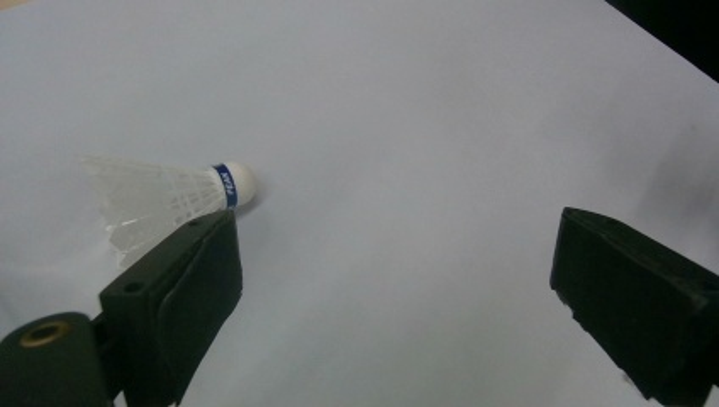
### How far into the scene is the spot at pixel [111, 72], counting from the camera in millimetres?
Approximately 236 millimeters

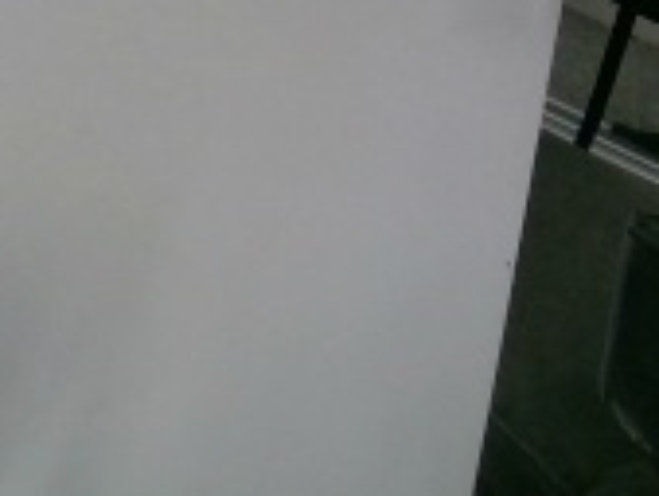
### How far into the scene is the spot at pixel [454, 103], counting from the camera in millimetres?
Approximately 328 millimeters

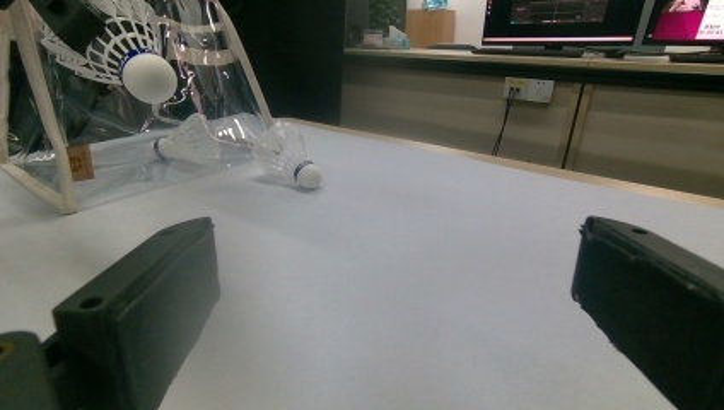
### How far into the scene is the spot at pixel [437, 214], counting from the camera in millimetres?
Approximately 341 millimeters

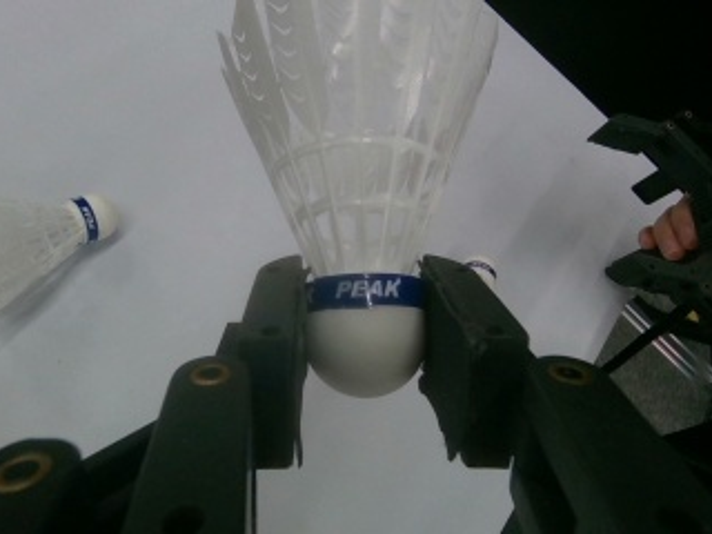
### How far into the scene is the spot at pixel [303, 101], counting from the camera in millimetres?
Approximately 86 millimeters

